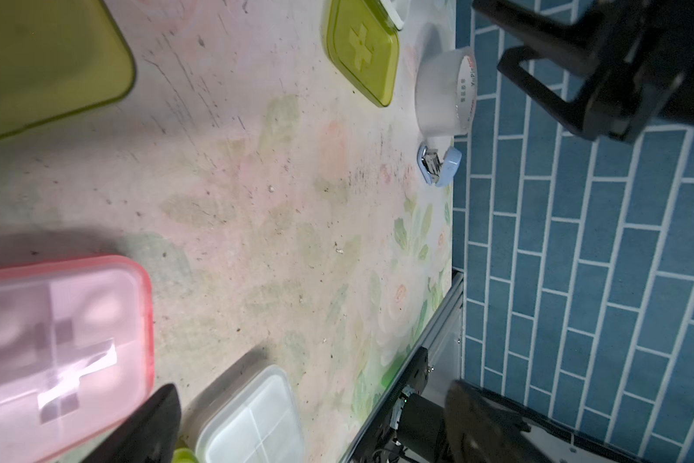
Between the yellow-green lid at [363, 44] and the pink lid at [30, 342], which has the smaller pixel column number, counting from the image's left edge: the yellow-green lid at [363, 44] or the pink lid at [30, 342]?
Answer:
the pink lid
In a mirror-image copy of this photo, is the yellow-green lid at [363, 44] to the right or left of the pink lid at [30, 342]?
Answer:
left
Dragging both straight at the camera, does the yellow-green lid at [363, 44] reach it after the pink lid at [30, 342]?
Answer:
yes
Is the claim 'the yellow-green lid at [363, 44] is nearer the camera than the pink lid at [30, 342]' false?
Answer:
yes
